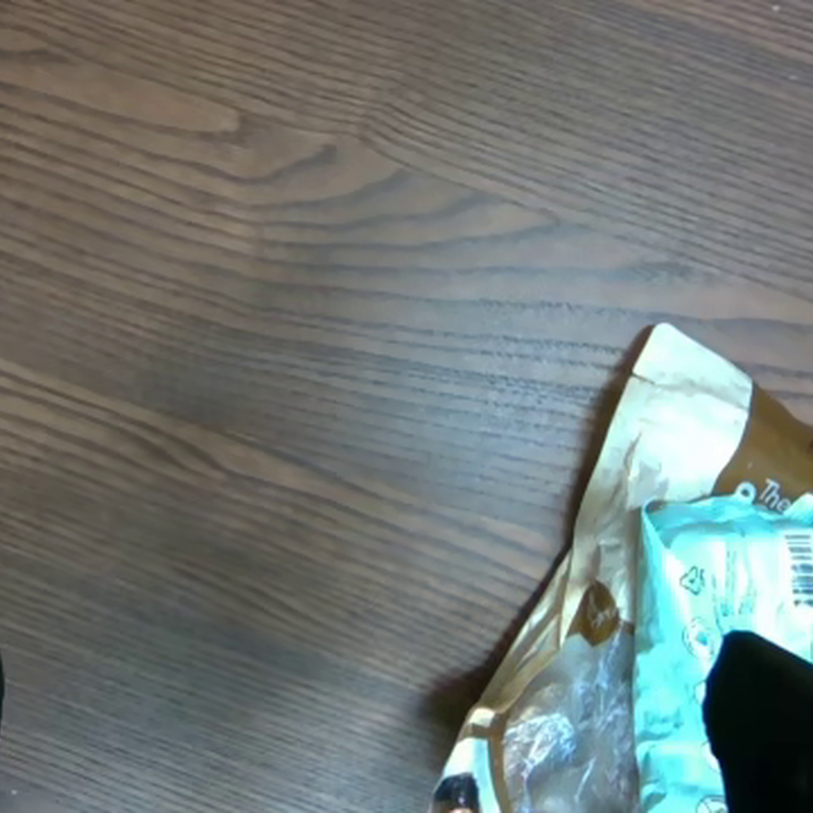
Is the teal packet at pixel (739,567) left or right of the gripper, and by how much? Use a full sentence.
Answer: The left/right displacement of the teal packet at pixel (739,567) relative to the tool tip is 131mm to the right.
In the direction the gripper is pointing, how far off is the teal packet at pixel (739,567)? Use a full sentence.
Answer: The axial distance from the jaws to the teal packet at pixel (739,567) is 120mm.
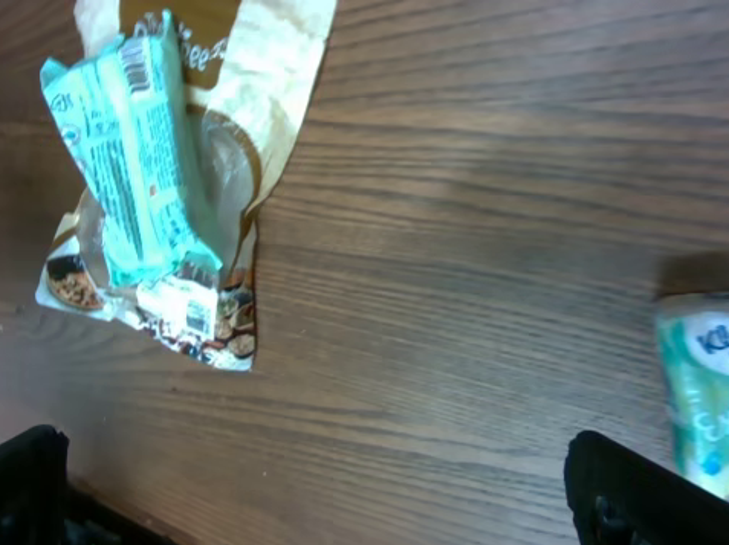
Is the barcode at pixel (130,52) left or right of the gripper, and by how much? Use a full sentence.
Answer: The left/right displacement of the barcode at pixel (130,52) relative to the tool tip is 97mm to the left.
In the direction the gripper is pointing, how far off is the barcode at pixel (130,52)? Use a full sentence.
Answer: The axial distance from the jaws to the barcode at pixel (130,52) is 187mm.
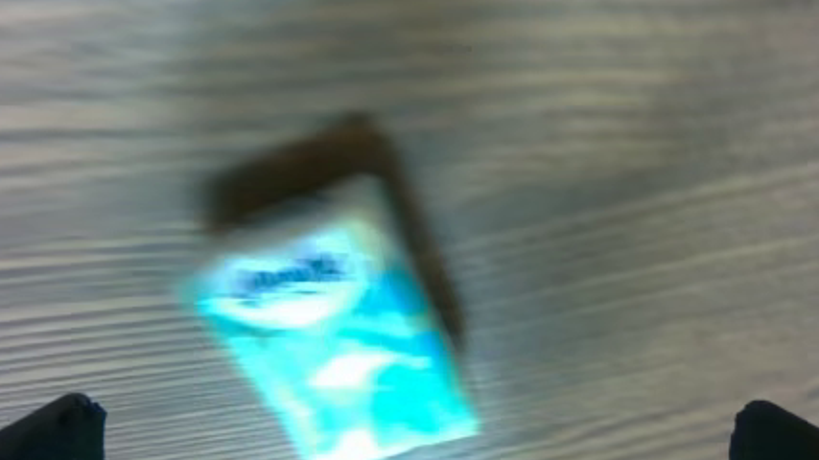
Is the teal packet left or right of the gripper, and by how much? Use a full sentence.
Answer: The left/right displacement of the teal packet relative to the tool tip is 30mm to the left.
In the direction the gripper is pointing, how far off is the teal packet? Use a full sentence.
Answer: The axial distance from the jaws to the teal packet is 53mm.
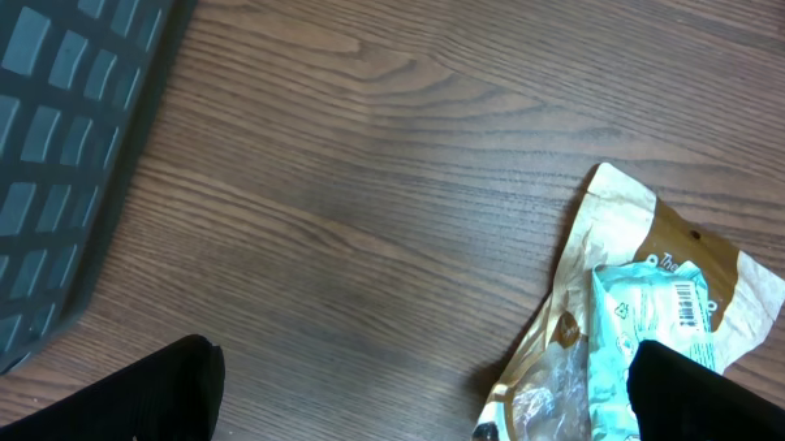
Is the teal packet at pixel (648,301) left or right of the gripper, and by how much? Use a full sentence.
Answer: The left/right displacement of the teal packet at pixel (648,301) relative to the tool tip is 131mm to the right.
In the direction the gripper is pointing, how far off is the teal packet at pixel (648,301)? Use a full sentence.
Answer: The axial distance from the jaws to the teal packet at pixel (648,301) is 121mm.
